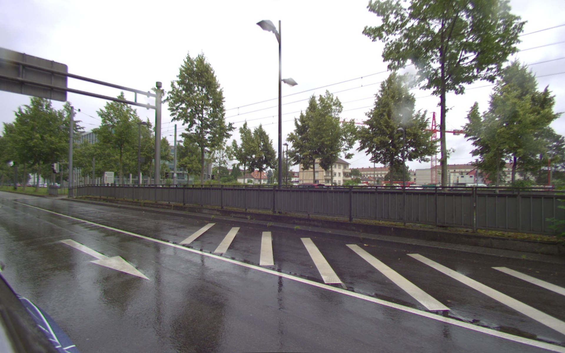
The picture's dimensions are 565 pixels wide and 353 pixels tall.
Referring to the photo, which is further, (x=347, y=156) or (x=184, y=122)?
(x=347, y=156)

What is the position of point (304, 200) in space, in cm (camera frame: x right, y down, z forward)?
(80, 76, 906)

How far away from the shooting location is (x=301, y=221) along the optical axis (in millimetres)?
8883

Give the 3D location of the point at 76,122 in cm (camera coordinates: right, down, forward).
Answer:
(-2383, -613, 3472)

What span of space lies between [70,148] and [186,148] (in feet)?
90.1

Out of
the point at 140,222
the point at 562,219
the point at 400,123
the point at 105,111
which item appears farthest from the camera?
the point at 400,123

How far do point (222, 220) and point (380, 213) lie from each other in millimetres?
5690

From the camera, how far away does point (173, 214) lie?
42.9 ft

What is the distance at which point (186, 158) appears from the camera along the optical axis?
55515 mm

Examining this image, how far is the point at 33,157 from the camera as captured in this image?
108ft

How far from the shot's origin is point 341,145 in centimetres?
2197

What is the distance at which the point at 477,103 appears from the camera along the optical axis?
1556cm

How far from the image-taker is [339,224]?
8.06 metres

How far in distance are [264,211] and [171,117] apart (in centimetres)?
602

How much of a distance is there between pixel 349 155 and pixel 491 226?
15161 millimetres

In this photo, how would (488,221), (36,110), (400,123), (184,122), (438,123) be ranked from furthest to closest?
(36,110) > (400,123) > (184,122) > (438,123) > (488,221)

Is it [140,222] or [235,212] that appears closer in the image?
[235,212]

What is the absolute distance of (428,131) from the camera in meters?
29.8

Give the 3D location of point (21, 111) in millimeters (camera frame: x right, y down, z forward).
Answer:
(-28220, -6860, 32262)

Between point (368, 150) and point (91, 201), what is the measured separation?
84.5 feet

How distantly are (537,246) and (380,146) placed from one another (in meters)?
23.8

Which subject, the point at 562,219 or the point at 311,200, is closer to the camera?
the point at 562,219

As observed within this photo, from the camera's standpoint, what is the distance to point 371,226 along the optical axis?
7546 mm
